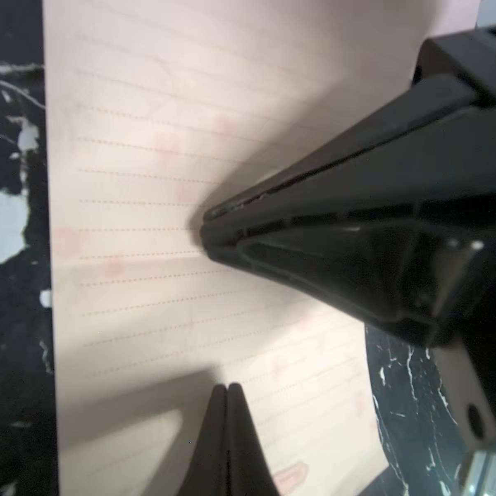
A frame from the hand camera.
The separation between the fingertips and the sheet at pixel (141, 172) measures 77 mm.
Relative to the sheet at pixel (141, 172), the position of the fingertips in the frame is lower.
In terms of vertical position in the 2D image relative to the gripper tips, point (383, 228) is further up.
